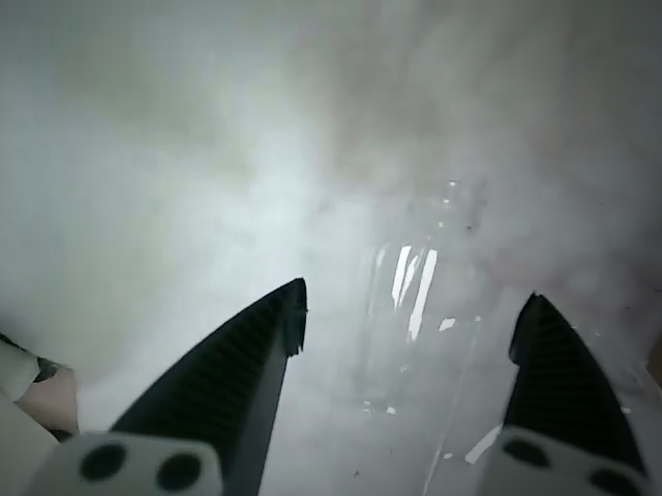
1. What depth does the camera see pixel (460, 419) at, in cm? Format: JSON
{"value_cm": 18.6}
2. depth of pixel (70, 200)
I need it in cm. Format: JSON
{"value_cm": 14.7}
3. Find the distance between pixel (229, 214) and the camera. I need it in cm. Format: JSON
{"value_cm": 15.0}
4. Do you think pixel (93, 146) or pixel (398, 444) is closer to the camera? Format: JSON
{"value": "pixel (93, 146)"}
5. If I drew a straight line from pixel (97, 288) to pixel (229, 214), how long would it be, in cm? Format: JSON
{"value_cm": 5.5}
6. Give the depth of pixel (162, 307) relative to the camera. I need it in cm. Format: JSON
{"value_cm": 16.5}
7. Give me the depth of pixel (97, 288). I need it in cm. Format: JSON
{"value_cm": 16.1}
